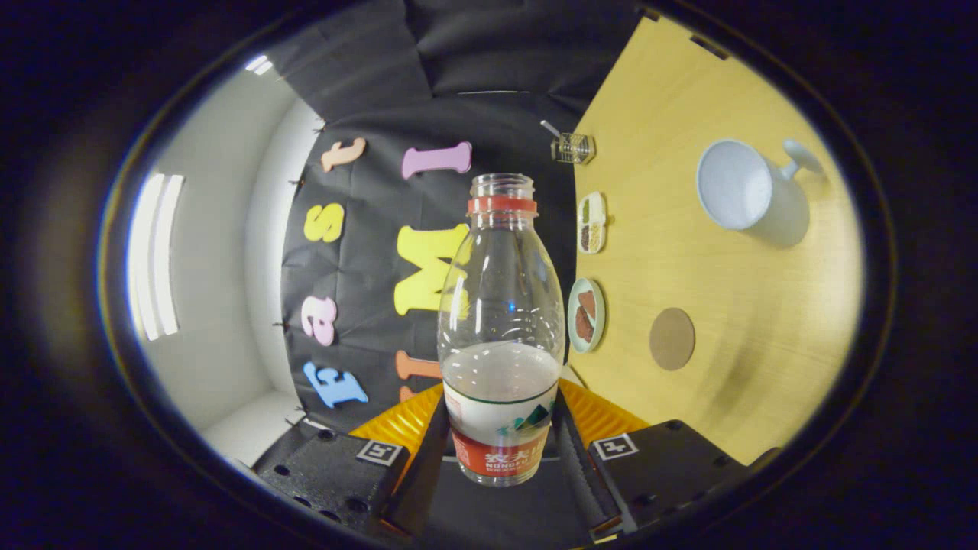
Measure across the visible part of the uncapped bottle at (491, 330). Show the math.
Physical size: about 5.7 cm
Opposite edges: (438, 330), (565, 330)
Size in the image = 565 - 438 = 127 px
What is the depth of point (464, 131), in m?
0.837
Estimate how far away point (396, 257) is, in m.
0.875
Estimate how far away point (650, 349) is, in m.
0.327
